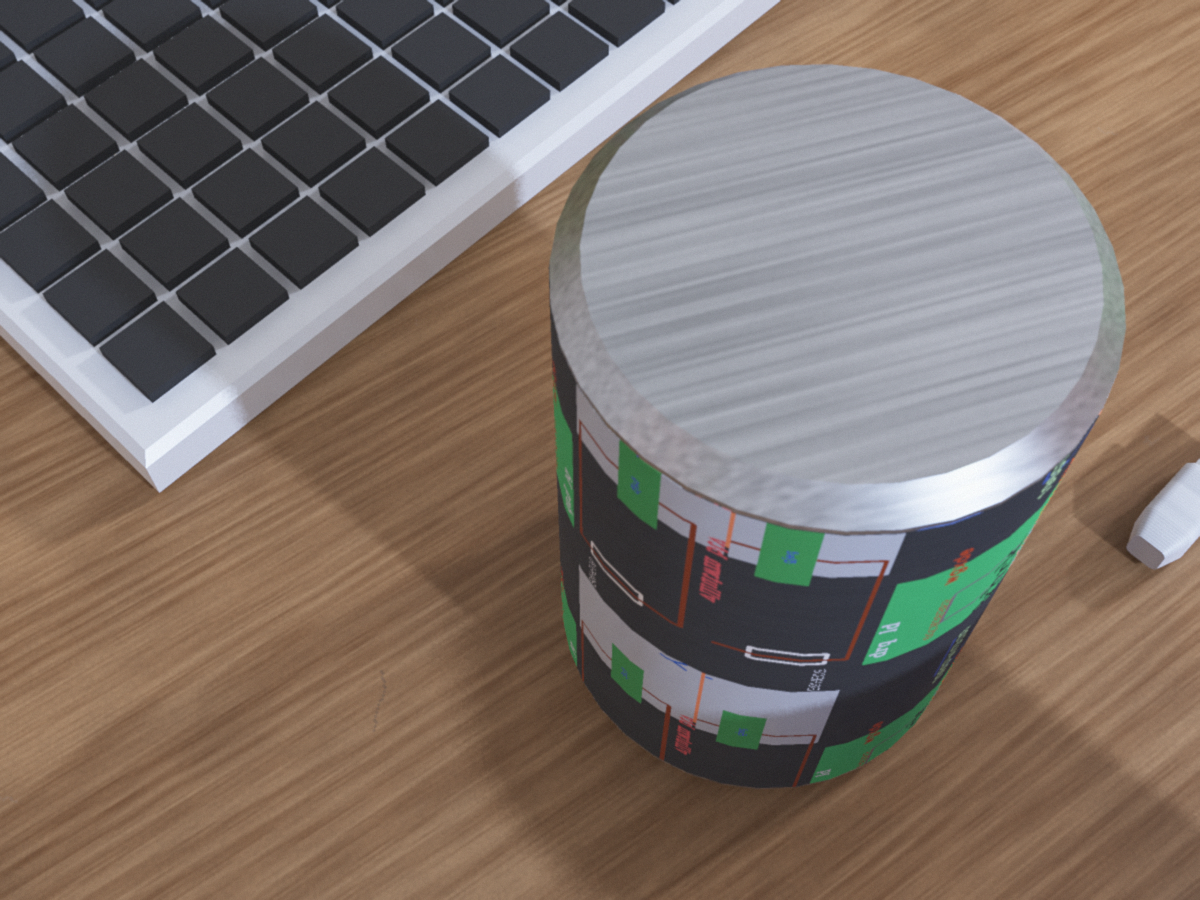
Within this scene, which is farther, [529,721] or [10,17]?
[10,17]

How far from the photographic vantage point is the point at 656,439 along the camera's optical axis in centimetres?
17.3

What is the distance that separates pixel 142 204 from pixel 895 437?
0.639 feet

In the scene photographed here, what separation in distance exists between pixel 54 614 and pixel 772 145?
169 millimetres

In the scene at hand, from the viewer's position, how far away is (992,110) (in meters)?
0.34

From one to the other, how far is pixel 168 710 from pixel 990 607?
0.513 feet

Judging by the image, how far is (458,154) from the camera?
313 millimetres

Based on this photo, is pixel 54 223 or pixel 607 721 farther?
pixel 54 223

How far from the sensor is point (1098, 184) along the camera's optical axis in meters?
0.33

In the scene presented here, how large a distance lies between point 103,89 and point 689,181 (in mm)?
185

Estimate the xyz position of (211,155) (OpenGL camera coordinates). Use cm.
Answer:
(-8.4, 6.3, -31.2)

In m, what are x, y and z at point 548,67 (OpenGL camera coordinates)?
(-0.012, 0.086, -0.326)

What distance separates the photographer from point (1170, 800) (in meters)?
0.26

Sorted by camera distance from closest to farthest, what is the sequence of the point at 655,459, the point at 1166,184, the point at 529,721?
the point at 655,459, the point at 529,721, the point at 1166,184

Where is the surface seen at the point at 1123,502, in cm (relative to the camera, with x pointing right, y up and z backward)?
(10.5, -1.1, -29.1)

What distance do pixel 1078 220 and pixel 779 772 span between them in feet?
0.36

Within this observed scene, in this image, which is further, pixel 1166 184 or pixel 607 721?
pixel 1166 184

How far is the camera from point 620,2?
1.103 feet

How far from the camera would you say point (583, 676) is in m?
0.26

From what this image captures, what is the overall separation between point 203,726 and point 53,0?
17.8 cm

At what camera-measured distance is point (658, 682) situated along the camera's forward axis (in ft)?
0.75

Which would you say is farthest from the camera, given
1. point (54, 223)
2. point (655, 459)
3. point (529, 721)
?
point (54, 223)

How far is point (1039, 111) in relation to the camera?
34.3 cm
